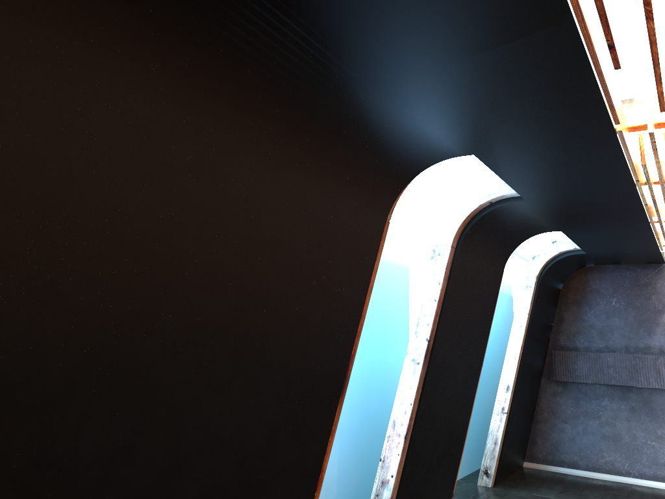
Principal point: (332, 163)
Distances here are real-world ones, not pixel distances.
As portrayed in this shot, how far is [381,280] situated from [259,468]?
135 inches

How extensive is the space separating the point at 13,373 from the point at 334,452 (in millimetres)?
3999

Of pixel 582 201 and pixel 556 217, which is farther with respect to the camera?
pixel 556 217

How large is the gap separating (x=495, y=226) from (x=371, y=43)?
3646 mm

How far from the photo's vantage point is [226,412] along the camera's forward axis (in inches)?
116

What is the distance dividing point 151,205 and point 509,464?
769 cm

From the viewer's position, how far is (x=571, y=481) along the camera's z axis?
803 cm

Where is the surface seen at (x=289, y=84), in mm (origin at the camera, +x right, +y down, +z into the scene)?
(-202, -380, 2708)

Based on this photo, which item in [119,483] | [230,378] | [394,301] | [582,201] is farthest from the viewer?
[394,301]

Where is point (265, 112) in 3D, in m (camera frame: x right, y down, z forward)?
(-0.32, -0.25, 2.76)

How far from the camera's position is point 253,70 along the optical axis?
2536 millimetres

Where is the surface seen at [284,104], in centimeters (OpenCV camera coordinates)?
(-23, -29, 280)

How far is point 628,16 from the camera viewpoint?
3100mm

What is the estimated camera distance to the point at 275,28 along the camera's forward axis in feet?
7.71

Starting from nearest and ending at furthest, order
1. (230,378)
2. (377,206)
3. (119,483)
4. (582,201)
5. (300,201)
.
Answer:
(119,483) → (230,378) → (300,201) → (377,206) → (582,201)

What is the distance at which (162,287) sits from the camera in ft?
8.14

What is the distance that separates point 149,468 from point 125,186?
1.32 meters

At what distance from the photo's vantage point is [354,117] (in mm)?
3141

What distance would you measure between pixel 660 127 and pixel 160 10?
289 cm

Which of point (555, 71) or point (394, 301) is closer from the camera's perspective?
point (555, 71)

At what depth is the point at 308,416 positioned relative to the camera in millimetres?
3577

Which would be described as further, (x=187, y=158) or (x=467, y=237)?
(x=467, y=237)

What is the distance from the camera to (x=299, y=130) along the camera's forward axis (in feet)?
9.79
